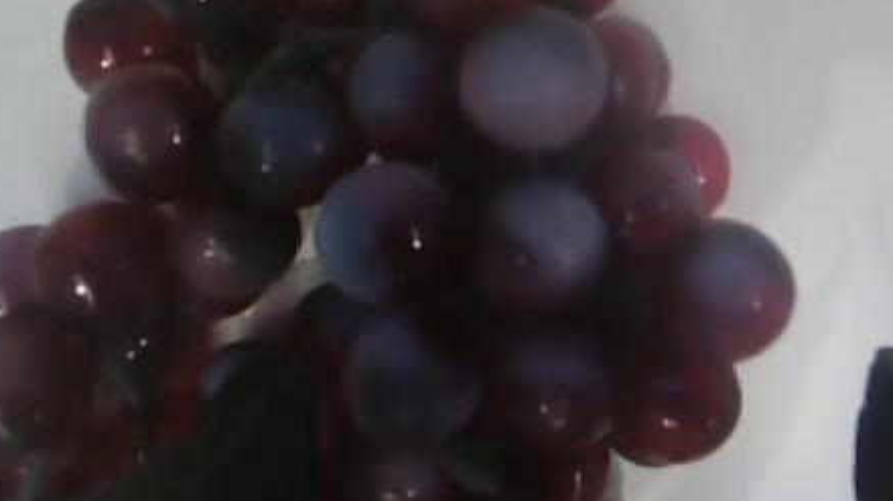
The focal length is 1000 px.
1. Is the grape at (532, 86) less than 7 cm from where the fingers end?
Yes.
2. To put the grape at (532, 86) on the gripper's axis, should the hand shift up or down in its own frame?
Up.
